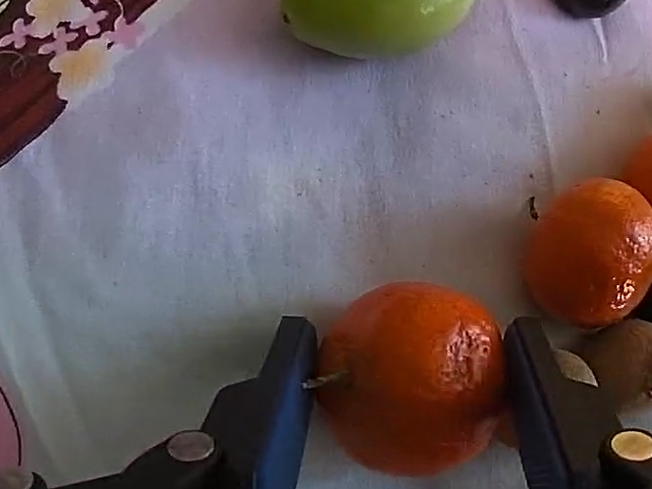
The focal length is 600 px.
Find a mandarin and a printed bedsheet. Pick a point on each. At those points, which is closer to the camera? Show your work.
Mandarin: pixel (415, 375), depth ≈ 10.3 cm
Printed bedsheet: pixel (114, 194), depth ≈ 12.8 cm
Depths: 10.3 < 12.8
Closer: mandarin
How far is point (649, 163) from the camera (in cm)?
15.4
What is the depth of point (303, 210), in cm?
14.0
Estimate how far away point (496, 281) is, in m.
0.15
